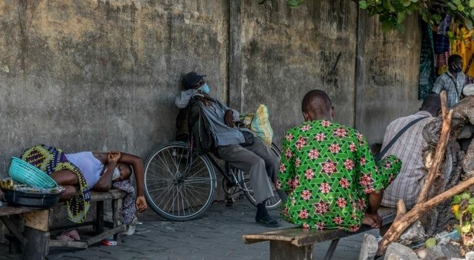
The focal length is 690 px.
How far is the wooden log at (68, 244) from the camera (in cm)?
554.5
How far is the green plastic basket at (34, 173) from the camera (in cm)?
528.5
